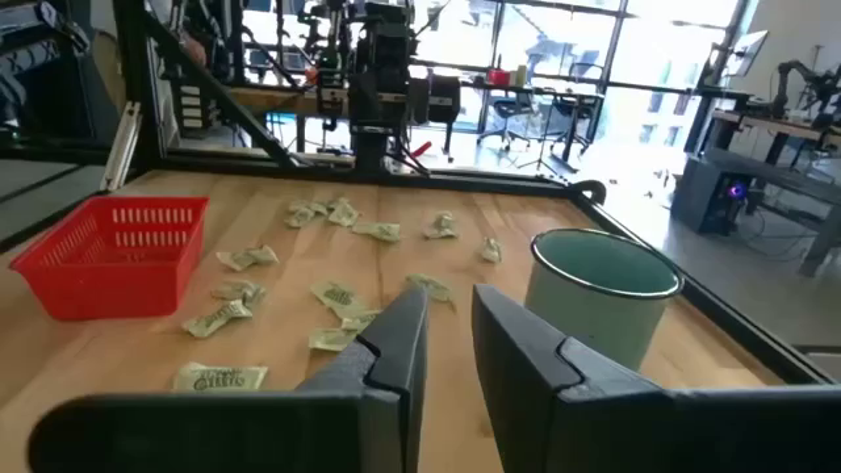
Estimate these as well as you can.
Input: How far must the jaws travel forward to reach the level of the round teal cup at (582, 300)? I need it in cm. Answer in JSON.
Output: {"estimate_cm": 16.3}
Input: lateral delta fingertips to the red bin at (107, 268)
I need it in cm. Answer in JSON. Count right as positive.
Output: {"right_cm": -24.6}
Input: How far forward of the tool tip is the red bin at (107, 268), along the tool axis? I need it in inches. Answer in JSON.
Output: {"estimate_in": 7.7}
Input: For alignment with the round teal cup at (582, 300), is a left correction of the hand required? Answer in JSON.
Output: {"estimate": false}
